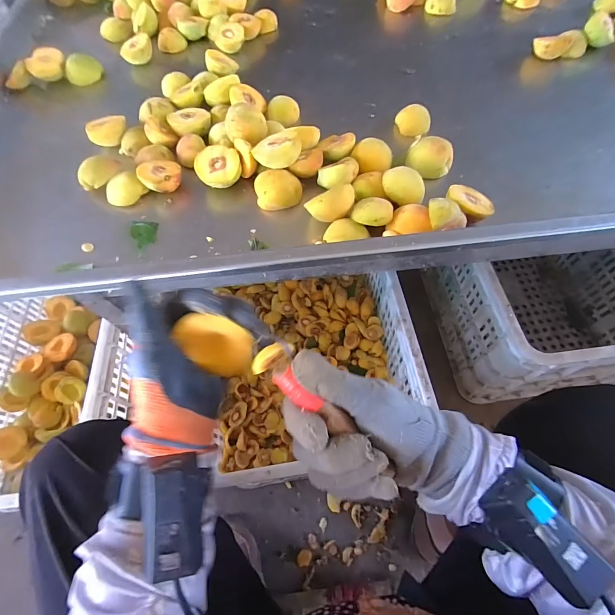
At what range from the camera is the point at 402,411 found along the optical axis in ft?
0.79

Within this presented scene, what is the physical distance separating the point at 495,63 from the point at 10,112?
35.14 inches

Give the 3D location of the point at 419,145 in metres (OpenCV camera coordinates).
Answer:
(0.157, -0.227, 0.481)

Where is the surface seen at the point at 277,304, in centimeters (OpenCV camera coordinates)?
(-6.2, -0.6, 72.1)

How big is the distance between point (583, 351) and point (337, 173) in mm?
423

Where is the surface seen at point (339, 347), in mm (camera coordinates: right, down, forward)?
(61, 77, 652)

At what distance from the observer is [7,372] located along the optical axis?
0.72m

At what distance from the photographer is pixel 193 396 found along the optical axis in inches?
10.24

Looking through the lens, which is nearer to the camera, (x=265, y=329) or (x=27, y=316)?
(x=265, y=329)

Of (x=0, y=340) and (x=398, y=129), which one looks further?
(x=0, y=340)

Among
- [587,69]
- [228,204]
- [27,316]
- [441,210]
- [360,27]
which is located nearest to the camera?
[441,210]

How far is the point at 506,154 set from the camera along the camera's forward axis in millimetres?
509

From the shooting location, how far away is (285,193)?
0.47 m

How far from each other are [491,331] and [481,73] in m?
0.45

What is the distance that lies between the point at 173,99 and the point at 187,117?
6.1 cm

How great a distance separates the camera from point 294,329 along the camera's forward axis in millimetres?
715

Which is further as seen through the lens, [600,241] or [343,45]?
[343,45]

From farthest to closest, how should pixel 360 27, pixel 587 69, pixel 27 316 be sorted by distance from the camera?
pixel 27 316
pixel 360 27
pixel 587 69

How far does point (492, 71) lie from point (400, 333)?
1.632 feet

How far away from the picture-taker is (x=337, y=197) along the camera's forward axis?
424 millimetres

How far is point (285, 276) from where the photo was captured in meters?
0.47

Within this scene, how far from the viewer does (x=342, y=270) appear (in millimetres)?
462

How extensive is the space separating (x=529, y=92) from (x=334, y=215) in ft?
1.44
